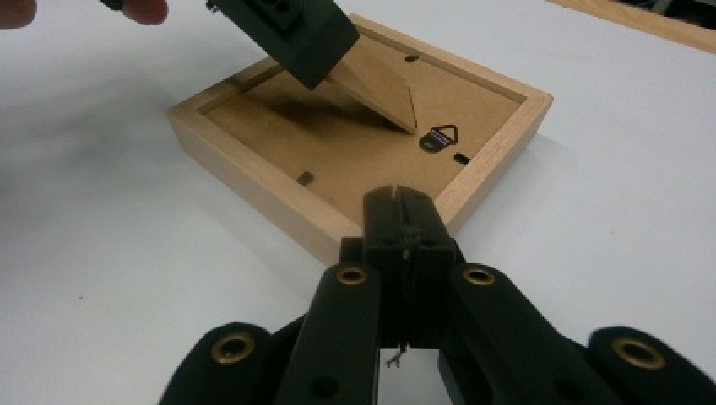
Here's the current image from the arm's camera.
At what distance from the camera does the spot at 672,122 appear, in meters? Digits only. Answer: 0.200
At what distance from the camera does the spot at 350,71 appear, in meters? Digits only. Answer: 0.129
At what distance from the camera does the spot at 549,164 appear, in meters? Digits only. Answer: 0.178
At what distance from the camera does the spot at 152,309 appear, in meters? Digits only. Answer: 0.130
At what distance from the camera does the spot at 161,118 appear, in meters? Digits only. Answer: 0.195
At what distance from the camera does the spot at 49,112 appear, in meters? Digits only. Answer: 0.197
